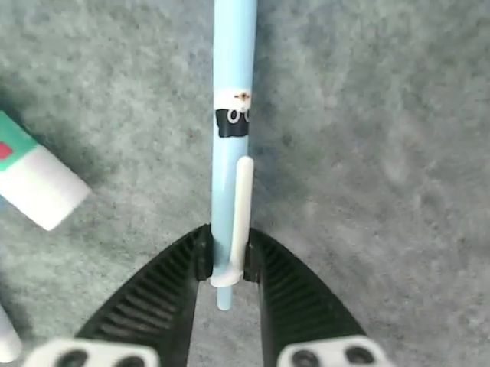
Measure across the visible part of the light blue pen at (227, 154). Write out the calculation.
Actual size ~ 1.1 cm
Opposite edges: (213, 154), (246, 155)
Apparent size = sqrt((246 - 213)**2 + (155 - 154)**2) = 33 px
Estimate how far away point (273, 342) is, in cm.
8.2
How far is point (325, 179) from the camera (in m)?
0.127
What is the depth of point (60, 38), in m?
0.110
